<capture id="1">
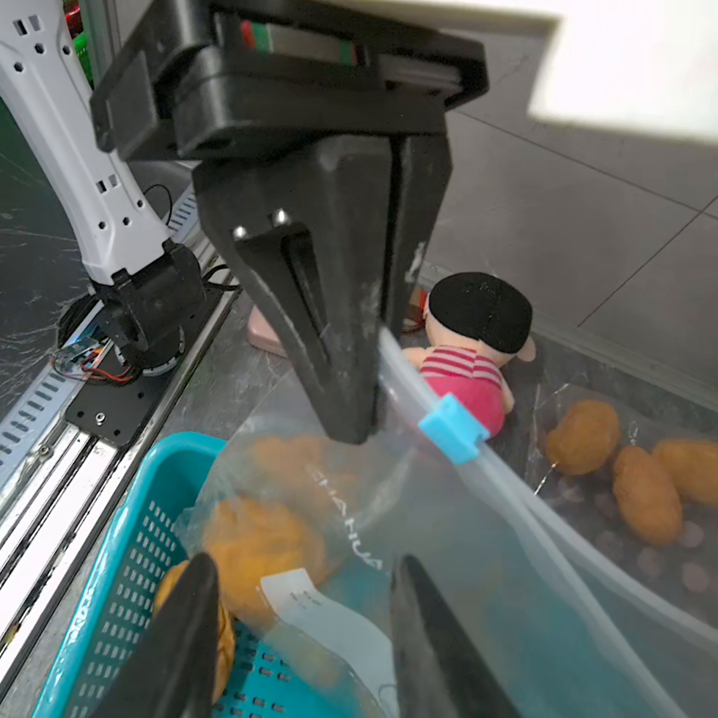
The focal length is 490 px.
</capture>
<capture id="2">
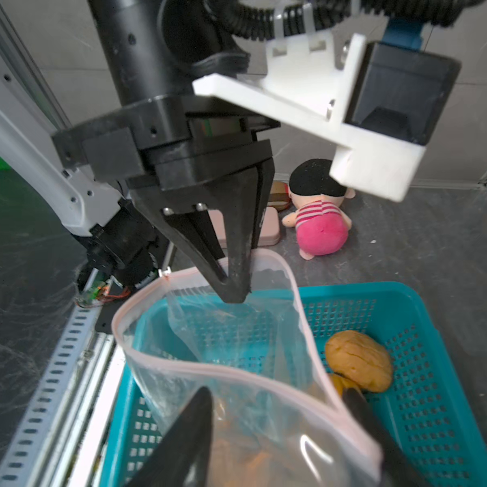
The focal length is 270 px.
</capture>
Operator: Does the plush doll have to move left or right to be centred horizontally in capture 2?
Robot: left
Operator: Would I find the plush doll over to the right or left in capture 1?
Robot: right
